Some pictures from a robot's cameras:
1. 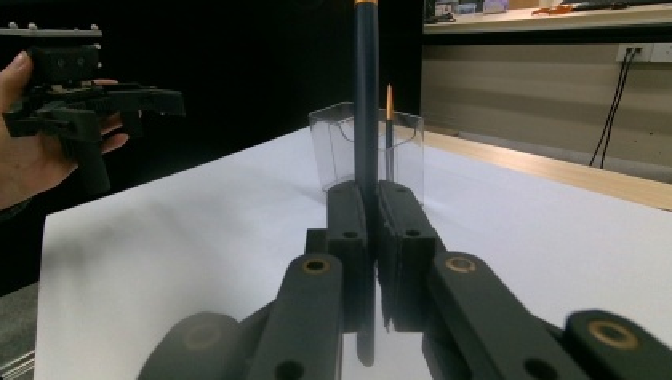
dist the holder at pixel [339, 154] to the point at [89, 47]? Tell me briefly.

Looks like 0.269 m.

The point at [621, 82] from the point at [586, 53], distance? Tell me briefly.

approx 0.149 m

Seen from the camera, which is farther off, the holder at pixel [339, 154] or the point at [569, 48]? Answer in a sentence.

The farther one is the point at [569, 48].

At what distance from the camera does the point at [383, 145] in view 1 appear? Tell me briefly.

About 0.379 m from the camera.

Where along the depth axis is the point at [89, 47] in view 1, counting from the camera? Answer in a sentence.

Its depth is about 0.335 m.

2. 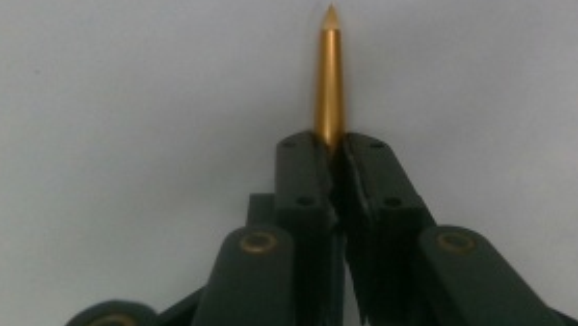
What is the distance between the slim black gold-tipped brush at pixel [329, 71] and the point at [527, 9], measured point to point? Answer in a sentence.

It comes to 0.048 m.

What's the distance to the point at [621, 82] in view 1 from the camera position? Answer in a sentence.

I'd say 1.164 m.

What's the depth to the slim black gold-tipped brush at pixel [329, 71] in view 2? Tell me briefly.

0.101 m, roughly.

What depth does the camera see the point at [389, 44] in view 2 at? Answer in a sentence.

The camera is 0.102 m from the point at [389, 44] in view 2.

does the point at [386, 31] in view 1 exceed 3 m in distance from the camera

No

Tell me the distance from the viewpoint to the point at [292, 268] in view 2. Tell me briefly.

Close to 0.064 m.

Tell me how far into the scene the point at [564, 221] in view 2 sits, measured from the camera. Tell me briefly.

Depth: 0.114 m.

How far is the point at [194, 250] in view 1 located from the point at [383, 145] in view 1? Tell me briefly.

Somewhere around 0.230 m.

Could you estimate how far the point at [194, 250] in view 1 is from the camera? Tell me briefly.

Around 0.365 m.

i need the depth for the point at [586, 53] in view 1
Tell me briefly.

1.202 m, roughly.

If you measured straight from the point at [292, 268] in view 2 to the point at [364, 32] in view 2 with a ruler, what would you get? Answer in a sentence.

It's about 0.060 m.

